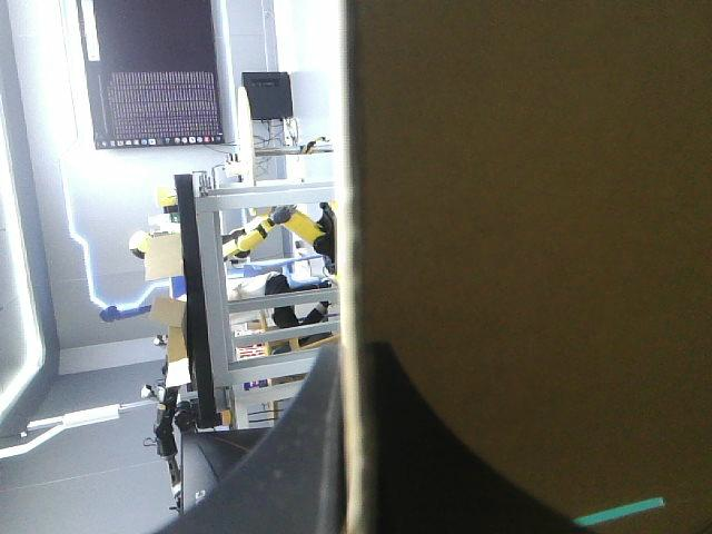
Q1. Please estimate how far point 159,95 lies from point 259,318.
A: 1.78 m
B: 2.77 m
A1. B

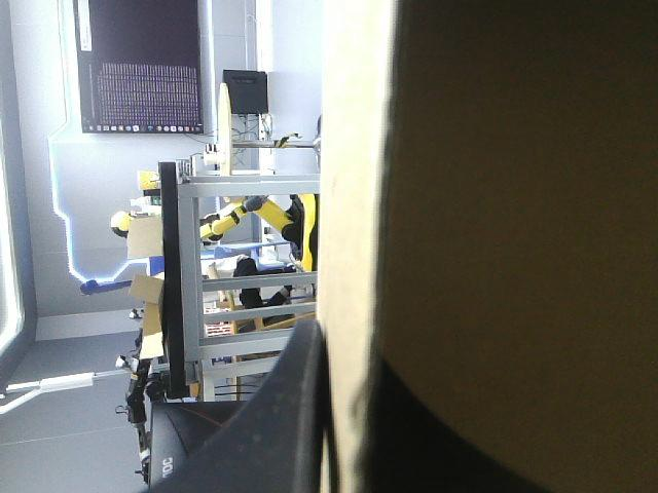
Q2. Please estimate how far point 276,345 lies from point 299,310.
A: 1.13 m
B: 1.82 m
C: 2.94 m
D: 0.70 m
A2. A

